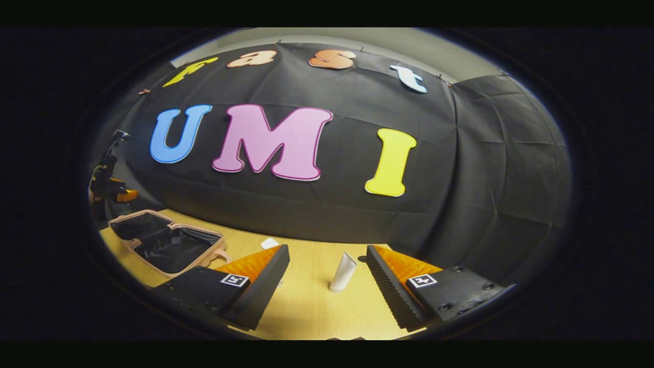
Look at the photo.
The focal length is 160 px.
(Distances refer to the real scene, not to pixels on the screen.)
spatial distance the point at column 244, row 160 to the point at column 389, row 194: 0.552m
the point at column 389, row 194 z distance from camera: 0.576m
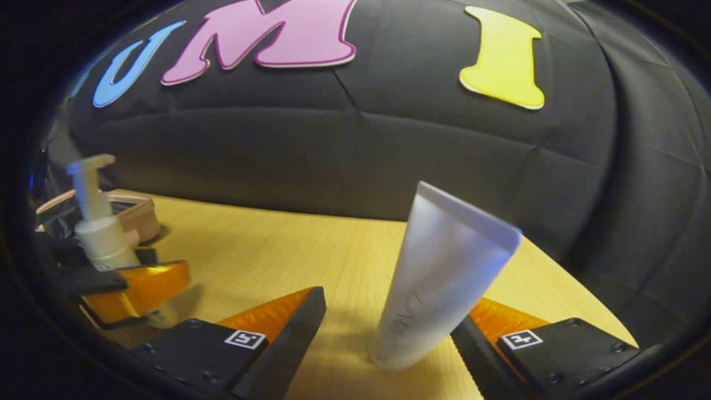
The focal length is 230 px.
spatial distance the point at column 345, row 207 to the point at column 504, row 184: 0.327m
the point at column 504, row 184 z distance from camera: 0.386m
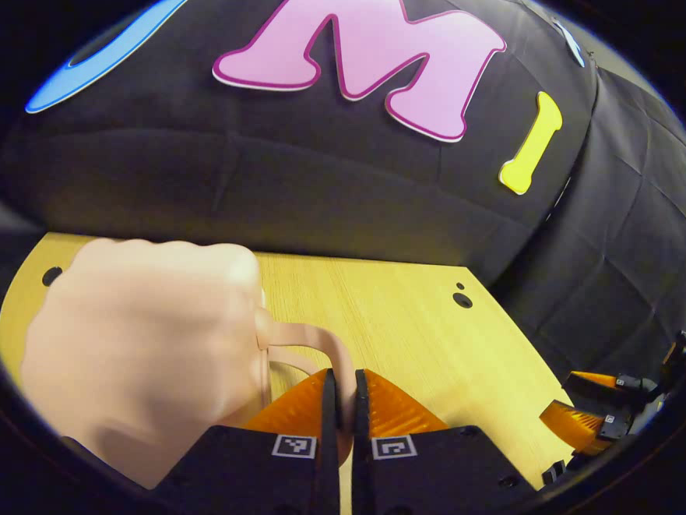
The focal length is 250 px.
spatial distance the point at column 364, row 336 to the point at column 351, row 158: 0.323m
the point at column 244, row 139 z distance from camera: 0.282m
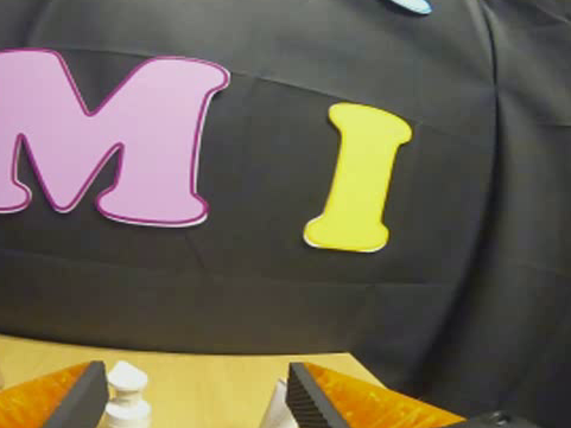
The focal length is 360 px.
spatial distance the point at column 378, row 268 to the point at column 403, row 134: 0.292m
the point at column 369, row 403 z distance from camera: 0.104m
